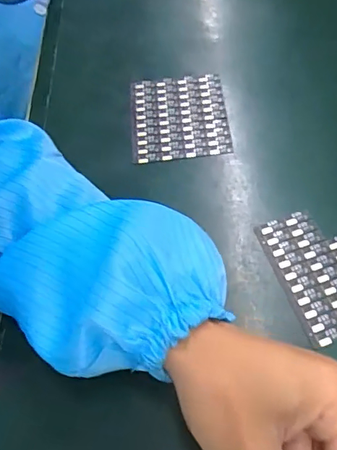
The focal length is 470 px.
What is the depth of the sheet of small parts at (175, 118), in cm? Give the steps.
Endpoints: (132, 125), (227, 114)
Physical span ≈ 8.5 cm
Span in the image = √((227 − 132)² + (125 − 114)²) = 96 px
Distance from the camera = focal length × physical span ÷ span in the image = 470 × 8.5 ÷ 96 = 41.6 cm
